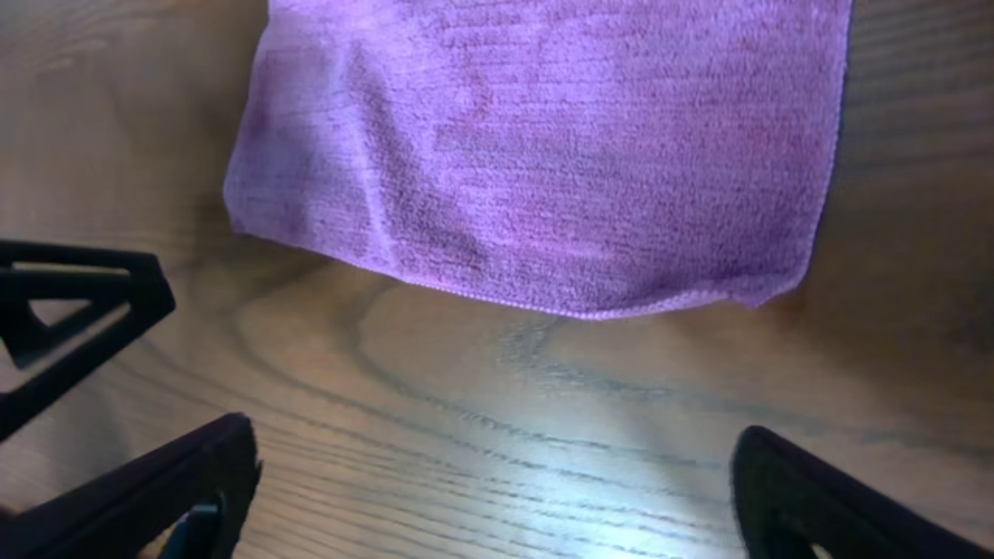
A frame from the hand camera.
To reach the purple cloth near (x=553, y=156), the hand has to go right.
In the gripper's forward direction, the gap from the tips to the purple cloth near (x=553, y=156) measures 5 in.
